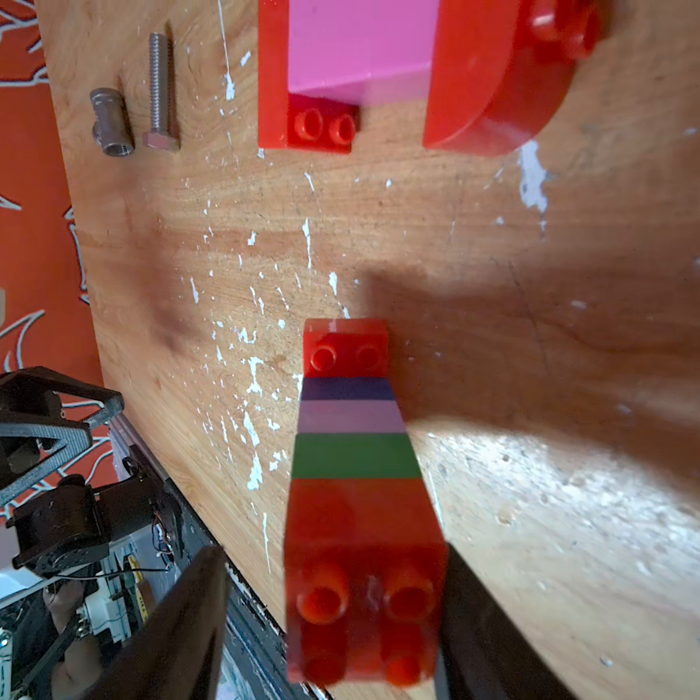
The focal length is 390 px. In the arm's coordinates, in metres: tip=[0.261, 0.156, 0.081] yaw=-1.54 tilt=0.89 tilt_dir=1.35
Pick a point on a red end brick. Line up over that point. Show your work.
Red end brick: at (358, 581)
Where the gripper would land: (479, 462)
Error right in the image ≈ 0.016 m, after correcting for the viewing angle (in raw pixels, the point is left of the landing spot)
Error up in the image ≈ 0.011 m, after correcting for the viewing angle (in raw pixels, the point is below the landing spot)
Image right, in the arm's axes = (cos(yaw), sin(yaw)) = (cos(-1.54), sin(-1.54)) = (0.031, -1.000)
Image up, in the arm's axes = (-sin(yaw), cos(yaw)) = (1.000, 0.031)
Move = error right · image right + error up · image up = 0.016 · (0.031, -1.000) + 0.011 · (1.000, 0.031) = (0.011, -0.016) m
Target = tip + move = (0.261, 0.156) + (0.011, -0.016) = (0.272, 0.140) m
Distance to move = √(0.011² + (-0.016)²) = 0.019 m
Lined up to begin with (within 0.02 m)? 0.019 < 0.02, so yes
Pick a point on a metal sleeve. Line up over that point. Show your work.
Metal sleeve: at (112, 121)
Where the gripper would land: (479, 462)
Error right in the image ≈ -0.349 m
Error up in the image ≈ 0.153 m
Image right, in the arm's axes = (cos(yaw), sin(yaw)) = (cos(-1.54), sin(-1.54)) = (0.031, -1.000)
Image up, in the arm's axes = (-sin(yaw), cos(yaw)) = (1.000, 0.031)
Move = error right · image right + error up · image up = -0.349 · (0.031, -1.000) + 0.153 · (1.000, 0.031) = (0.142, 0.354) m
Target = tip + move = (0.261, 0.156) + (0.142, 0.354) = (0.403, 0.510) m
Distance to move = √(0.142² + 0.354²) = 0.381 m
Lined up to begin with (within 0.02 m)? 0.381 ≥ 0.02, so no
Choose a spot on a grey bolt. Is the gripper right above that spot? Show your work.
Grey bolt: at (161, 90)
Where the gripper would land: (479, 462)
Error right in the image ≈ -0.240 m
Error up in the image ≈ 0.154 m
Image right, in the arm's axes = (cos(yaw), sin(yaw)) = (cos(-1.54), sin(-1.54)) = (0.031, -1.000)
Image up, in the arm's axes = (-sin(yaw), cos(yaw)) = (1.000, 0.031)
Move = error right · image right + error up · image up = -0.240 · (0.031, -1.000) + 0.154 · (1.000, 0.031) = (0.147, 0.245) m
Target = tip + move = (0.261, 0.156) + (0.147, 0.245) = (0.408, 0.401) m
Distance to move = √(0.147² + 0.245²) = 0.286 m
Lined up (within 0.02 m)? 0.286 ≥ 0.02, so no
